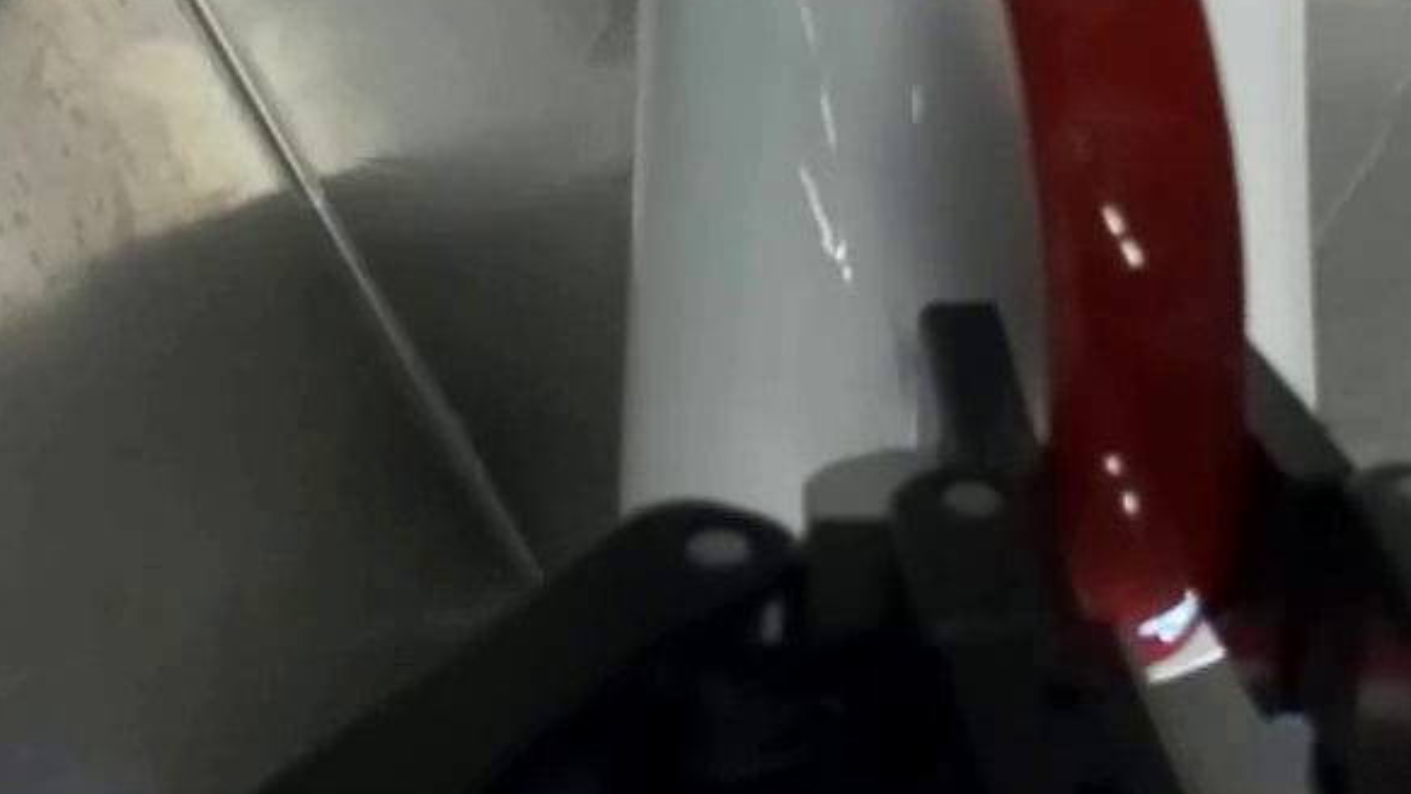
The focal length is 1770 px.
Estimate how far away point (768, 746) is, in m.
0.12
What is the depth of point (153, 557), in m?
0.28
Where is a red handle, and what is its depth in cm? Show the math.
Pixel: (1121, 93)
Edges: (1042, 233), (1237, 208)
Size in pixels = √((1237 - 1042)² + (233 - 208)²) = 197 px
Physical size ≈ 1.5 cm
Distance = focal length · physical size / size in pixels = 1770 · 1.5 / 197 = 13.5 cm
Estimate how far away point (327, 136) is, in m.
0.34
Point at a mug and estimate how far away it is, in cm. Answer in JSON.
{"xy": [853, 105], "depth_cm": 18.1}
